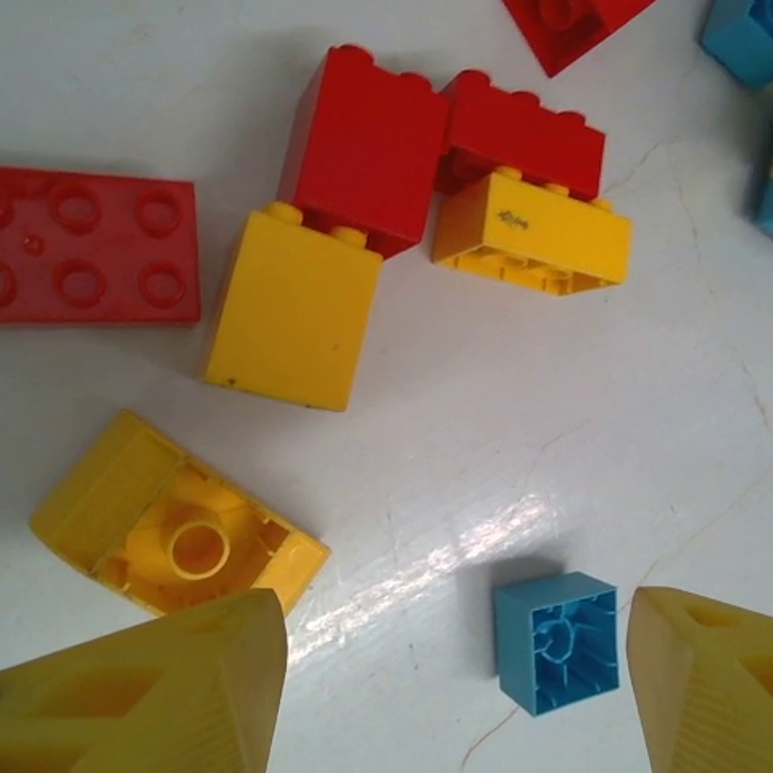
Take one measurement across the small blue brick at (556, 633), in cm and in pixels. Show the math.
Physical span ≈ 3.8 cm
Endpoints: (553, 575), (560, 708)
Span in the image = √((560 − 553)² + (708 − 575)²) = 133 px
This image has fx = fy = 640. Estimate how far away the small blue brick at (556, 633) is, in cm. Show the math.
Distance = focal length × physical span / span in the image = 640 × 3.8 / 133 = 18.3 cm
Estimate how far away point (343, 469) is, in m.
0.18
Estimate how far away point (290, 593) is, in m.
0.15
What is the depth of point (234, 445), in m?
0.17
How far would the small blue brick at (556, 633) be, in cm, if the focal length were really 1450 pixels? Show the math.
Distance = focal length × physical span / span in the image = 1450 × 3.8 / 133 = 41.4 cm
